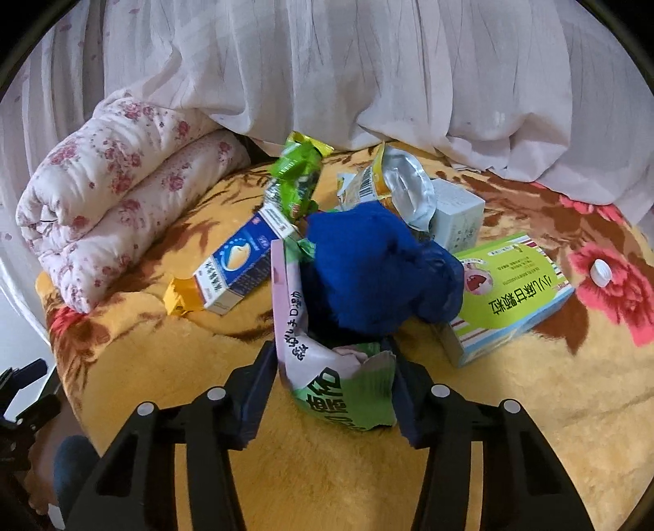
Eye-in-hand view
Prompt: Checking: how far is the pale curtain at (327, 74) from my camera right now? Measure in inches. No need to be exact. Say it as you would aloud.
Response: thirteen inches

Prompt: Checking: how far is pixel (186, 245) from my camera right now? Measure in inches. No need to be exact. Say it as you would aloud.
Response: fourteen inches

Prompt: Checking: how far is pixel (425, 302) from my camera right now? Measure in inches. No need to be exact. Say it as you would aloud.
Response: five inches

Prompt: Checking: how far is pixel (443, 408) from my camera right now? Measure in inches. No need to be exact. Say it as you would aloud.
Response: three inches

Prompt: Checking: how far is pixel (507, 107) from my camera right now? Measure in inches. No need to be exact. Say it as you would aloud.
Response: ten inches

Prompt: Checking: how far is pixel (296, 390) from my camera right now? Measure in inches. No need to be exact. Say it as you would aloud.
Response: four inches

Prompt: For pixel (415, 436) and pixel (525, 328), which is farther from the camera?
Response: pixel (525, 328)

